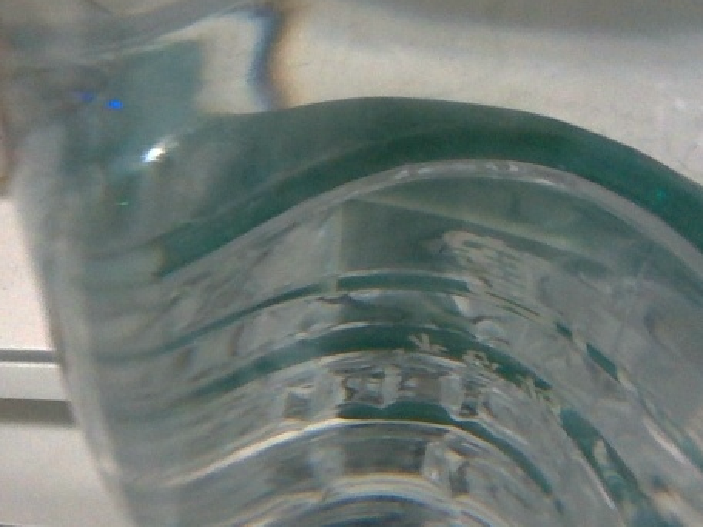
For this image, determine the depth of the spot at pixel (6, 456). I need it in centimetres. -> 61.4 centimetres
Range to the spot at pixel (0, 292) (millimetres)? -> 374 millimetres
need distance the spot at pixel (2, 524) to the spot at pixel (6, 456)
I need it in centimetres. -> 7.2 centimetres
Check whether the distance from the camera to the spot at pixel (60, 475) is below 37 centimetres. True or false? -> false
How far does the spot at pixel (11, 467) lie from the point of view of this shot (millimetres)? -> 605 millimetres
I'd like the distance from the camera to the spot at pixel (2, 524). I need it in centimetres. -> 56.4 centimetres
